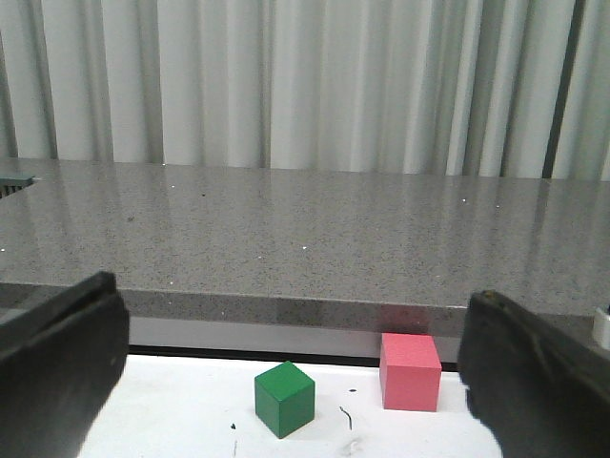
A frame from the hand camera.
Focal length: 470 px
<question>If you use the green cube @ 284,391 as a reference, is the pink cube @ 410,366 on the left or the right in the photo?</question>
<answer>right</answer>
<question>Would you say the green cube @ 284,391 is narrower than 100 mm? Yes or no?</question>
<answer>Yes</answer>
